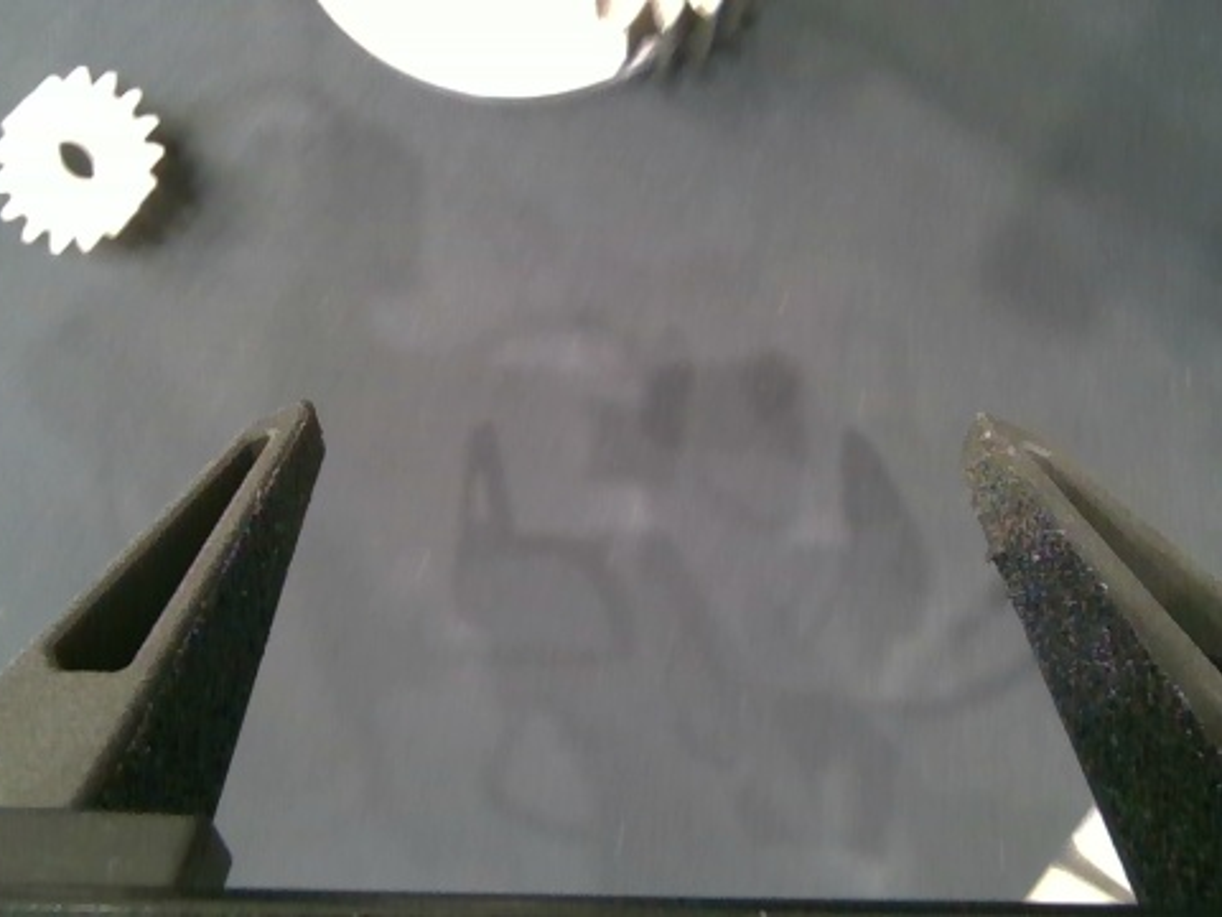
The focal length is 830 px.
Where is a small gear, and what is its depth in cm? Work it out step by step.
Pixel: (77, 154)
Endpoints: (24, 215), (141, 98)
Size in the image = √((141 - 24)² + (215 - 98)²) = 165 px
Physical size ≈ 4.6 cm
Depth = focal length × physical size / size in the image = 830 × 4.6 / 165 = 23.1 cm
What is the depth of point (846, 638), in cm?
23.5
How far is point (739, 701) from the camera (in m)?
0.24
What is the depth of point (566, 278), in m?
0.23
